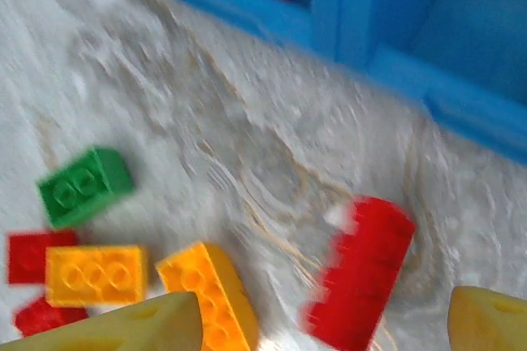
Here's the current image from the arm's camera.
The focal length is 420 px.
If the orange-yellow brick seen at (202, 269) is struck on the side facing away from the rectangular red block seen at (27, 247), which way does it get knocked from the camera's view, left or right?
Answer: Left.
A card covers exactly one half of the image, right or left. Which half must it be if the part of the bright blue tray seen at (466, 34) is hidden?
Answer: Right.
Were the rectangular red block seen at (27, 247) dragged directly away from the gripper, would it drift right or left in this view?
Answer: Left.
